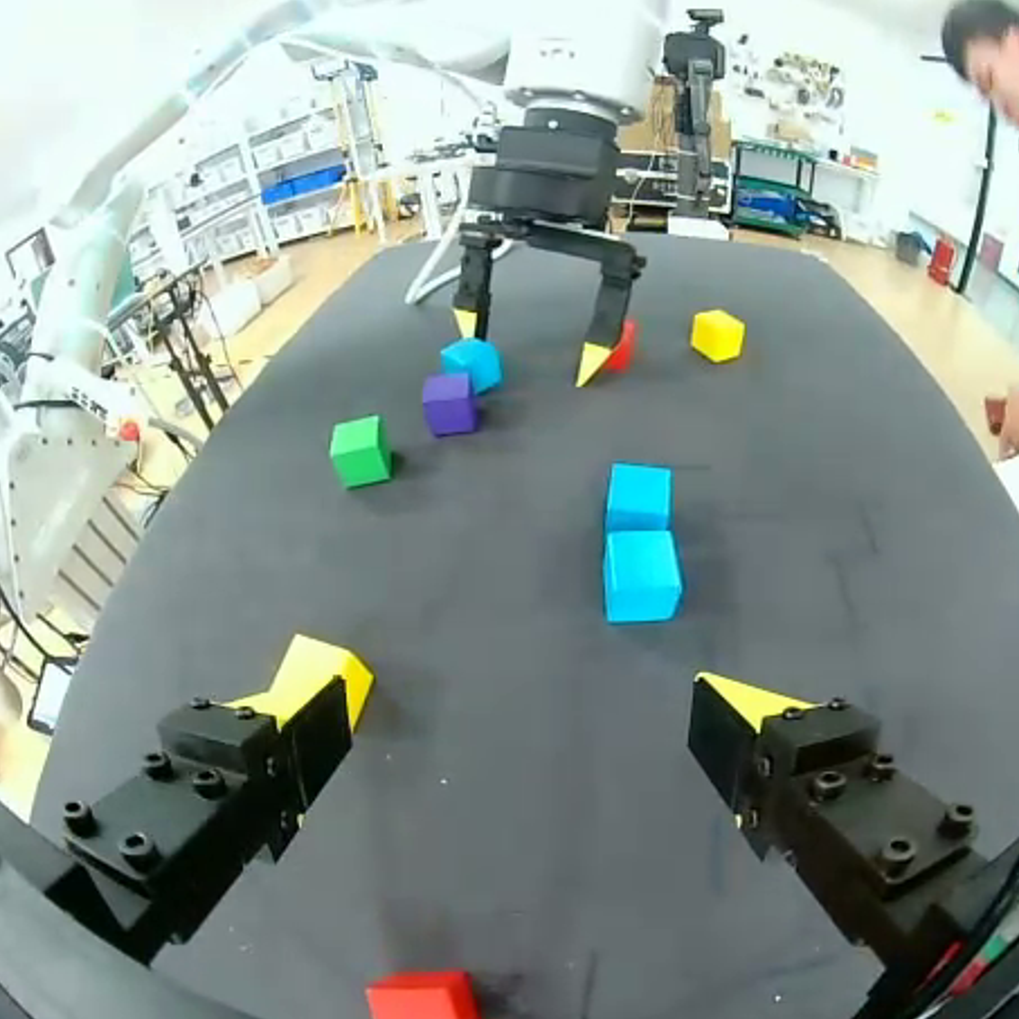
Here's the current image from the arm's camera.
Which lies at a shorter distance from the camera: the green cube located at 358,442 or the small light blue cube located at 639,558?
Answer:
The small light blue cube.
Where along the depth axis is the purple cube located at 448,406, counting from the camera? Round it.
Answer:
11in.
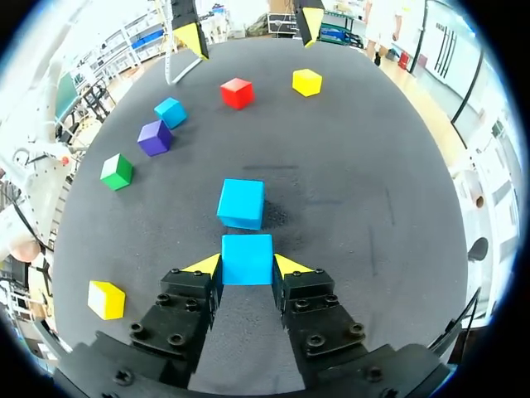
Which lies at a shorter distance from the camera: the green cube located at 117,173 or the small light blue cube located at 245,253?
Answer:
The small light blue cube.
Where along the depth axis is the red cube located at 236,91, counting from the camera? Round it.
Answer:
7in.
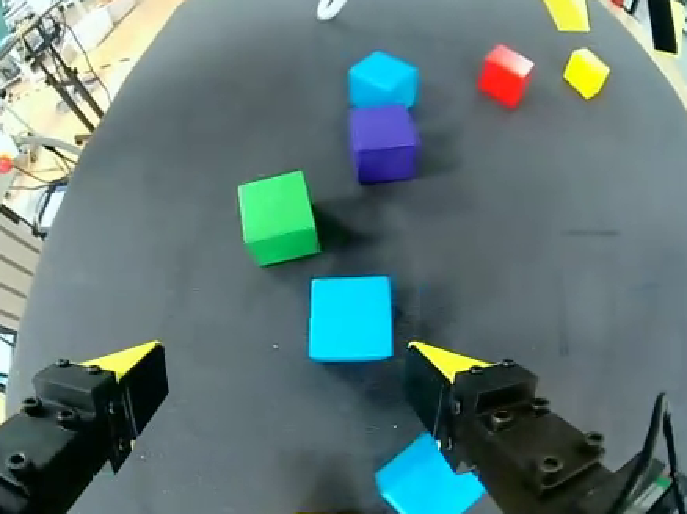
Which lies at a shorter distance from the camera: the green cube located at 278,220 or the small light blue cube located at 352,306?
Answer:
The small light blue cube.
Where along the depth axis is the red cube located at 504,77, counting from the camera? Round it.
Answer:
7in.
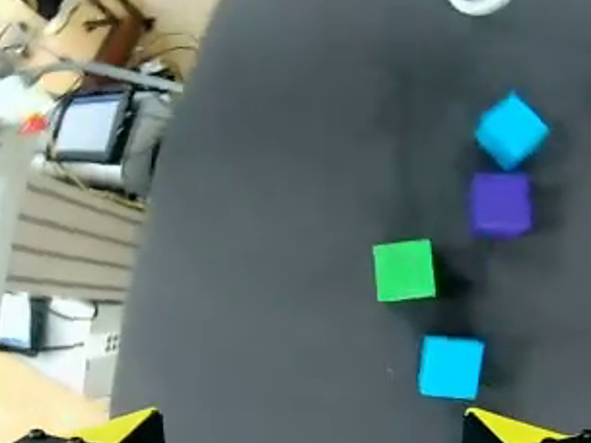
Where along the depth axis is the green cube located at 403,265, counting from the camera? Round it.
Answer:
8in.
